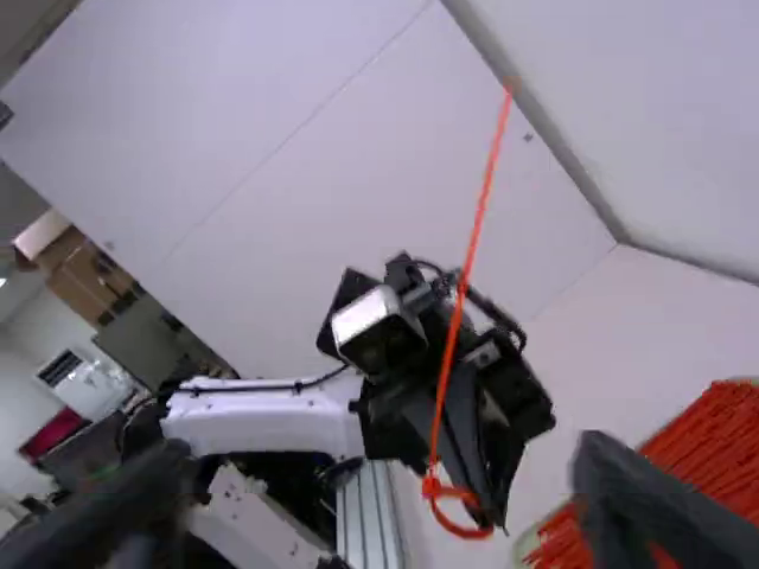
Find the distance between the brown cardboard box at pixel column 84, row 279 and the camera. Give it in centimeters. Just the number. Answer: 258.6
